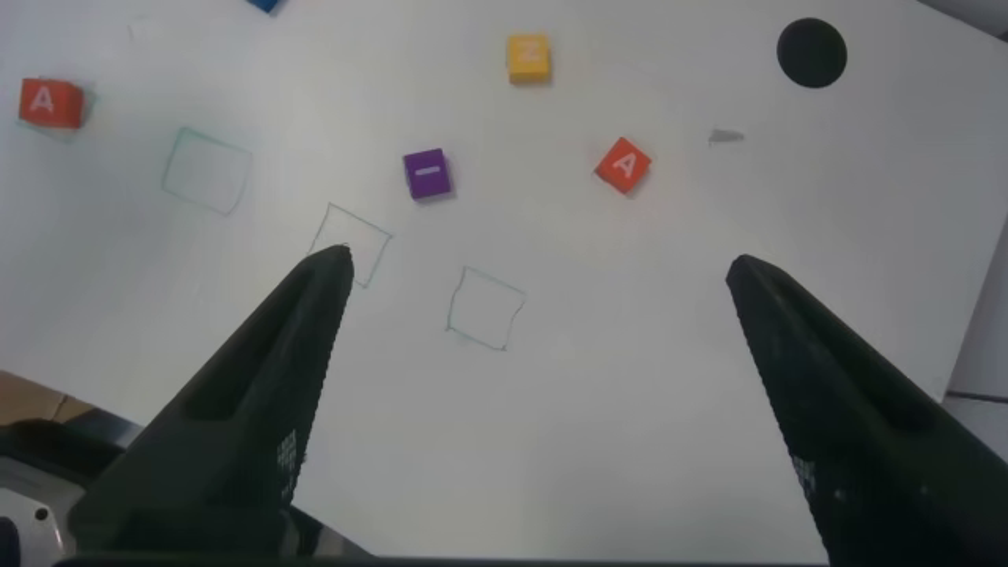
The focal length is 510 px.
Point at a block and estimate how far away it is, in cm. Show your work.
Location: (526, 46)
Endpoints: (529, 35), (529, 82)
Size in pixels = 82 - 35 = 47 px
True size ~ 3.4 cm
Distance from the camera = focal length * true size / size in pixels = 510 * 3.4 / 47 = 36.9 cm
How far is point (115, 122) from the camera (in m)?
0.37
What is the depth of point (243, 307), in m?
0.37
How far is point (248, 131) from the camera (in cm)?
38.0
